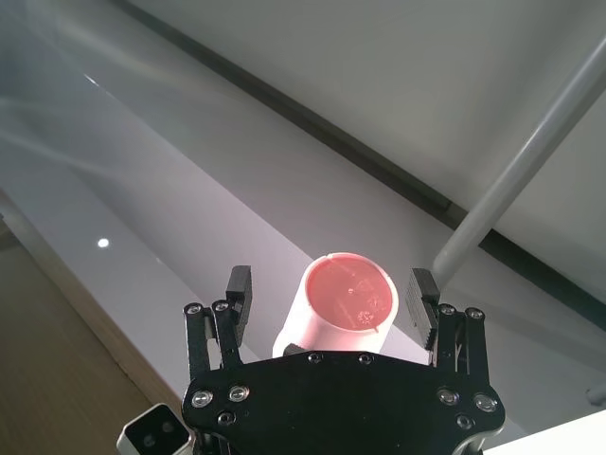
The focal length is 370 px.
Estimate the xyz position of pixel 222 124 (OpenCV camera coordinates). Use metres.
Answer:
(-0.232, -0.298, 1.038)

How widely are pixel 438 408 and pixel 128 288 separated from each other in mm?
1285

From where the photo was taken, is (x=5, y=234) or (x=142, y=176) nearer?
(x=142, y=176)

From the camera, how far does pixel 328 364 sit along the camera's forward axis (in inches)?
4.54

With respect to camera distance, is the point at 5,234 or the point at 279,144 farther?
the point at 5,234

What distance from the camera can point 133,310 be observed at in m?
1.179

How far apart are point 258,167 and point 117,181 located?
23.51 inches

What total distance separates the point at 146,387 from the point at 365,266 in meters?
1.111

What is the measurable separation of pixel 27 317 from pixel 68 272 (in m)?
0.177

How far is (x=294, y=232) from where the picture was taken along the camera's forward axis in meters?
0.801

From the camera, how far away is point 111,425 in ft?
3.419

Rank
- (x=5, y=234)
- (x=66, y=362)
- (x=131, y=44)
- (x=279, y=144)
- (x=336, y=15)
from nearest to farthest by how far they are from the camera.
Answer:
(x=336, y=15), (x=279, y=144), (x=66, y=362), (x=131, y=44), (x=5, y=234)

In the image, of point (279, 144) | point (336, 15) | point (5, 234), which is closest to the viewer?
point (336, 15)

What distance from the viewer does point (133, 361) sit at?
3.686 ft

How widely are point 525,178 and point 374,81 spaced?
448mm

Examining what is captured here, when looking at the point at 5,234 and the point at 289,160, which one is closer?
the point at 289,160

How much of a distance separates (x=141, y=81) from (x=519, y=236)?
1109mm

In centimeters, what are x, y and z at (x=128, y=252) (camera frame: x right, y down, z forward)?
(-62.1, 7.4, 130.4)

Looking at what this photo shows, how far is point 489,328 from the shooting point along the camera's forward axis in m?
0.730

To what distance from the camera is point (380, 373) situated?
0.367 feet

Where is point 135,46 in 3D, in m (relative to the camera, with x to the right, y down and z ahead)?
(-0.576, -0.628, 1.258)

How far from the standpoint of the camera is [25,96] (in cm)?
146.7

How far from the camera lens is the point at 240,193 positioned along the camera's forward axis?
2.797 ft
